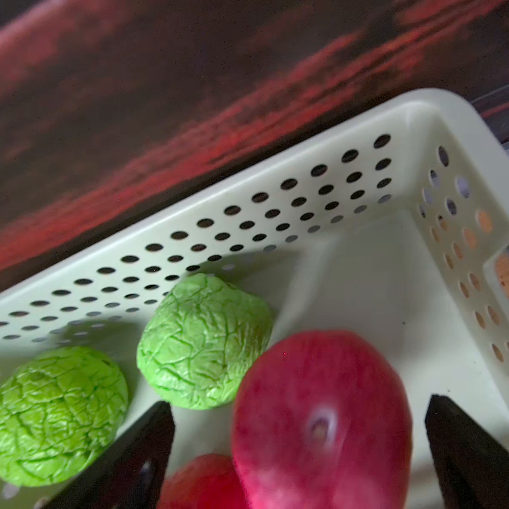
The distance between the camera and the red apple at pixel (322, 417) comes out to 8.6 centimetres.
